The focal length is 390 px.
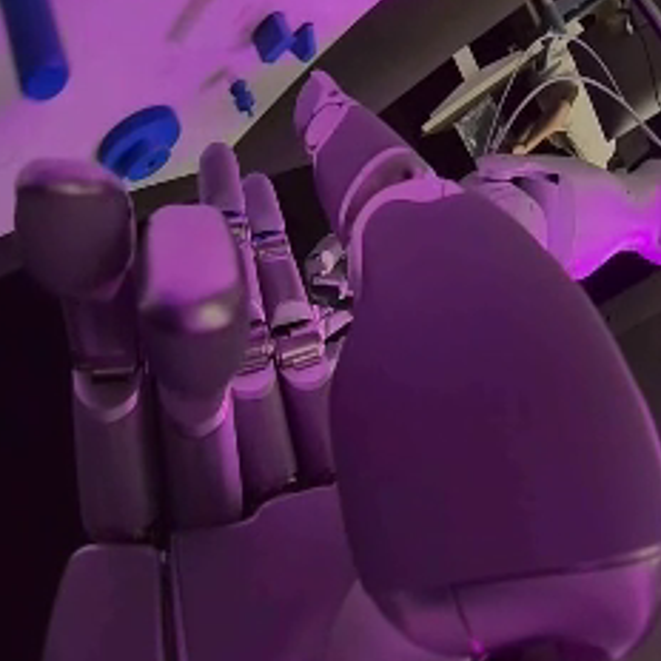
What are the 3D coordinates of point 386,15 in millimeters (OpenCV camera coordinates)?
(50, -239, 309)

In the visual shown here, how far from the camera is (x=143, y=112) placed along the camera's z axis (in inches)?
8.50

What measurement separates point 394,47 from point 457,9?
0.095 m

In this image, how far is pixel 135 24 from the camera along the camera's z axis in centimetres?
14.6

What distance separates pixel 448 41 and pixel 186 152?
0.427 metres

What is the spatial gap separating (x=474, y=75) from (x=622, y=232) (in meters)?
1.271

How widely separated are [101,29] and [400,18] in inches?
12.14

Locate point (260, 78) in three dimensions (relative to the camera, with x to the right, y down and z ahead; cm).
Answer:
(-5.8, -15.8, 27.4)

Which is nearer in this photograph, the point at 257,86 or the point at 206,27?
the point at 206,27

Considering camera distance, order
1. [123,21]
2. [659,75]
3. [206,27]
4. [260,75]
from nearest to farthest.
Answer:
[123,21], [206,27], [260,75], [659,75]

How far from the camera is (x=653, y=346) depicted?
2.043 m

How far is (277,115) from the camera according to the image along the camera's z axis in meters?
0.404

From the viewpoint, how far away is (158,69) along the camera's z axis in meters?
0.190

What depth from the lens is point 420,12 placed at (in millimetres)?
346

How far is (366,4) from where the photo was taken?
0.849 ft

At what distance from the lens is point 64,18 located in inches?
4.52

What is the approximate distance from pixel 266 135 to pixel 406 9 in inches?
8.21

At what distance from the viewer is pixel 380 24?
31.9cm

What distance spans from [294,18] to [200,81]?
7.2cm

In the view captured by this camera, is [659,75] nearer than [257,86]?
No

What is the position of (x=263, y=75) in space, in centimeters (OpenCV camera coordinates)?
(-5.6, -15.9, 27.1)

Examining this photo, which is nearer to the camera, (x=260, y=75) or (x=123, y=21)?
(x=123, y=21)

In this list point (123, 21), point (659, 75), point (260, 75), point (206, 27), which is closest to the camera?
point (123, 21)
